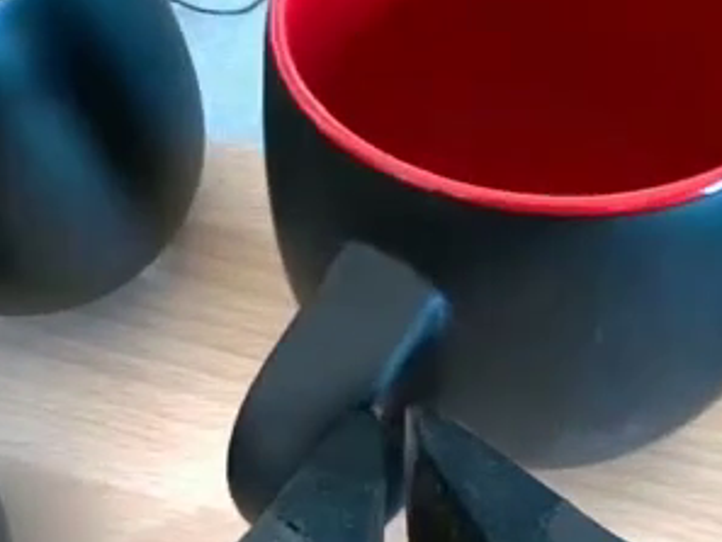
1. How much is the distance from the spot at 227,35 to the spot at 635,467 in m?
about 1.795 m
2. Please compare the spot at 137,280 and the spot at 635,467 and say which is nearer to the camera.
the spot at 635,467
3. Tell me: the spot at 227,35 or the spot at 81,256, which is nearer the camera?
the spot at 81,256
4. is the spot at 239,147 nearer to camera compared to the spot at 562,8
no
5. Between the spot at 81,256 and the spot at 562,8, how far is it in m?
about 0.121 m
